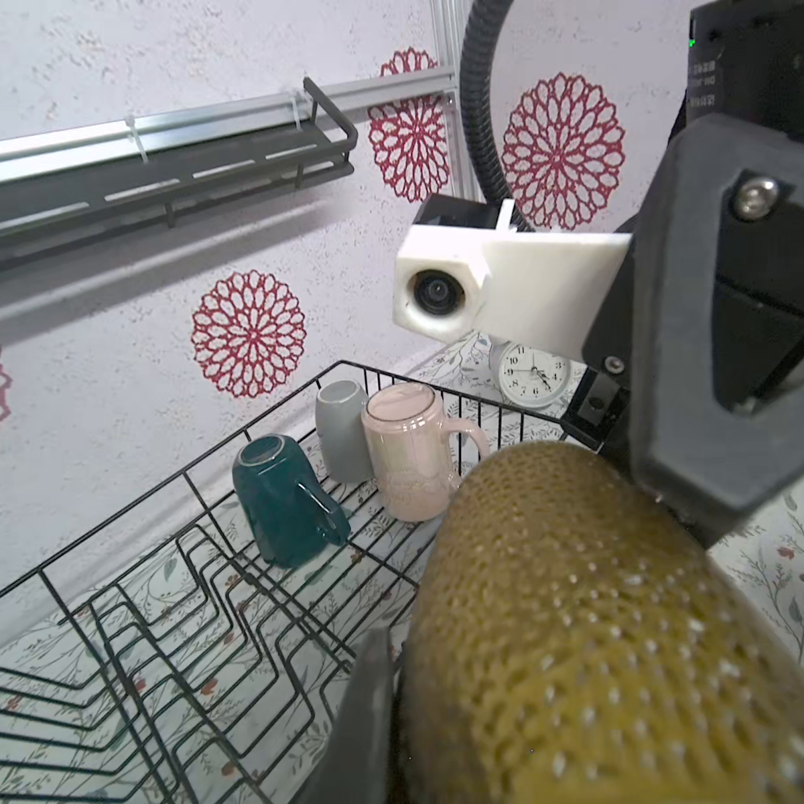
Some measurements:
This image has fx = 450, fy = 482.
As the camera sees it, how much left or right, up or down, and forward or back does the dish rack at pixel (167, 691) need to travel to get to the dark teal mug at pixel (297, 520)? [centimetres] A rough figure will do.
10 centimeters to the right, then 13 centimeters up, then 4 centimeters forward
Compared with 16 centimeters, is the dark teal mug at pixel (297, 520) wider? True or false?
False
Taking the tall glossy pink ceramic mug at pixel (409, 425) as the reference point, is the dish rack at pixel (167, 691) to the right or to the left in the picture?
Left
